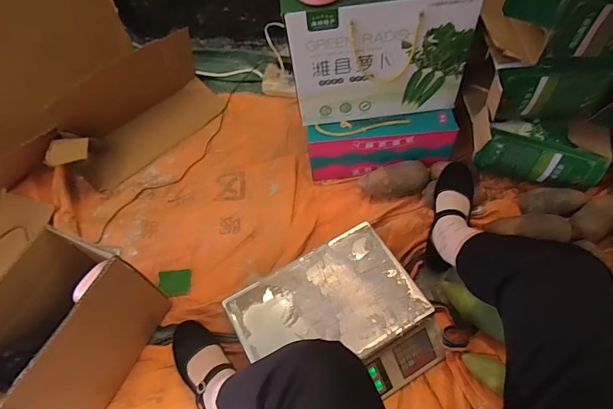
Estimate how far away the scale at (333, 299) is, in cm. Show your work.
Edge pixels: (248, 360), (407, 273)
True span ≈ 34.8 cm
Apparent span = sqrt((407 - 248)^2 + (360 - 273)^2) = 181 px
Focal length ≈ 410 px
Distance from the camera = focal length * true span / apparent span = 410 * 34.8 / 181 = 78.8 cm
